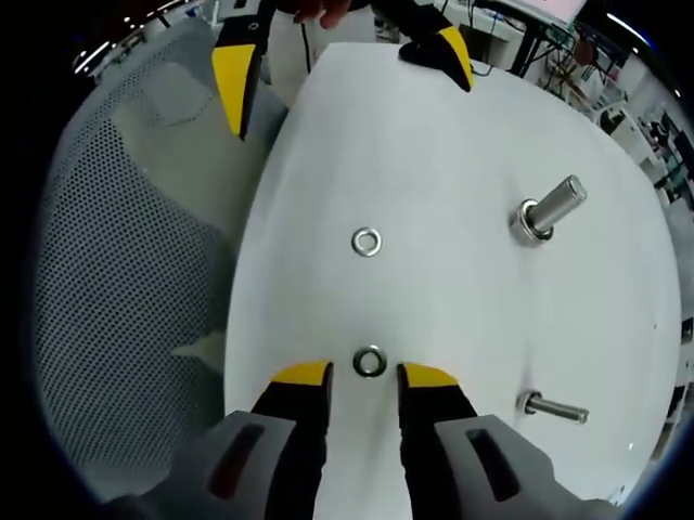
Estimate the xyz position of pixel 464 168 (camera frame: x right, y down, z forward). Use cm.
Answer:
(9.3, -8.1, 16.6)

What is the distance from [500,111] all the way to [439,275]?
0.248 meters

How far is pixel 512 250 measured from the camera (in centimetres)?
14.3

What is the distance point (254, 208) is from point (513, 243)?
0.200 meters

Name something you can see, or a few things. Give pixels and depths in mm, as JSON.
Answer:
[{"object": "washer", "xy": [370, 363], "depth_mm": 125}]

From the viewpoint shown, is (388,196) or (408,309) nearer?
(408,309)

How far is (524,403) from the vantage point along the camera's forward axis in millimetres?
105

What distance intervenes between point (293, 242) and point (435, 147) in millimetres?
143

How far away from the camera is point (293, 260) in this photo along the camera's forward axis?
0.146 meters

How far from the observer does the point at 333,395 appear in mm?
120

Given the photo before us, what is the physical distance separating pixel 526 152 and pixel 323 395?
0.928 ft

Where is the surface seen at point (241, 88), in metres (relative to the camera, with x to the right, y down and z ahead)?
(-0.050, -0.078, 0.070)

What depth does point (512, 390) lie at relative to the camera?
11.3cm

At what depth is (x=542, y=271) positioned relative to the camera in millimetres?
138

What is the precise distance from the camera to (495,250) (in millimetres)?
144

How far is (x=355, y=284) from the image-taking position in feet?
0.459

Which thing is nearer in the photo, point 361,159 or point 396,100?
point 361,159

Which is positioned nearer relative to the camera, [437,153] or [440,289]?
[440,289]
